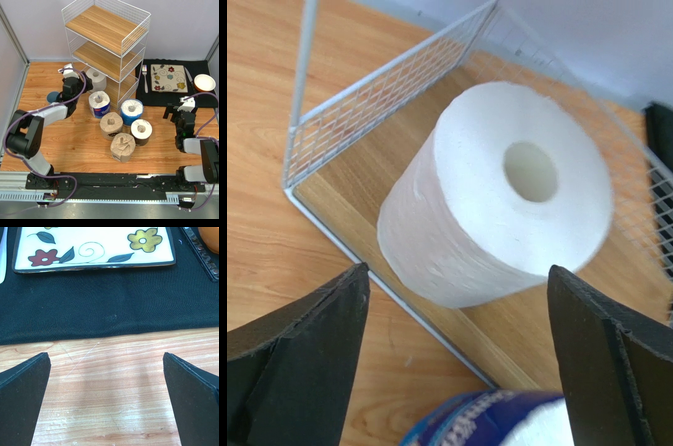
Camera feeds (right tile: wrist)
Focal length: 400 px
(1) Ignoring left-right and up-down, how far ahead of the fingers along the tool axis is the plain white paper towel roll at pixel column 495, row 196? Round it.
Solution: About 6 centimeters.
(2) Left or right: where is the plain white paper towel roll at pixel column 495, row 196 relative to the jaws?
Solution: Right!
